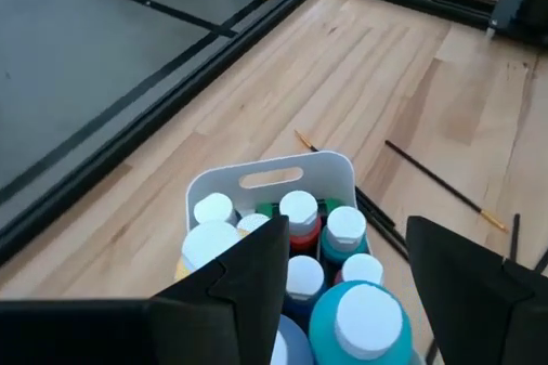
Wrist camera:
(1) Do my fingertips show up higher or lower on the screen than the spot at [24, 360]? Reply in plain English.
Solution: The fingertips are higher in the picture.
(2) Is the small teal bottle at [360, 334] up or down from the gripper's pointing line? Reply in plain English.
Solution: In the gripper's own frame, pointing straight at the small teal bottle at [360, 334] requires the gripper to move down.
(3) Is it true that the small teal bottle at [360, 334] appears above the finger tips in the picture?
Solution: No.
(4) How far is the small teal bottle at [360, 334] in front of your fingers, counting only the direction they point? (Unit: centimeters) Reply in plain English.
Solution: The gripper's remaining advance to be level with the small teal bottle at [360, 334] is 1.3 centimeters.
